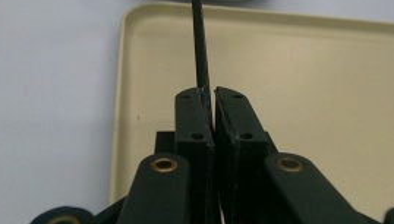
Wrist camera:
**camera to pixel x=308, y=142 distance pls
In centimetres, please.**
About 19 centimetres.

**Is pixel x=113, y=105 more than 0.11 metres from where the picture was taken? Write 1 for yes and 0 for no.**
1

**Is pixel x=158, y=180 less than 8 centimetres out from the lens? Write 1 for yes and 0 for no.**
1

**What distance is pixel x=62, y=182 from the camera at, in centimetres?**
That's 15 centimetres.

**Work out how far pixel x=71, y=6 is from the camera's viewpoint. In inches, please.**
That's 10 inches.

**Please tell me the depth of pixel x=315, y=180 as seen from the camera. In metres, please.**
I'd say 0.07 metres.

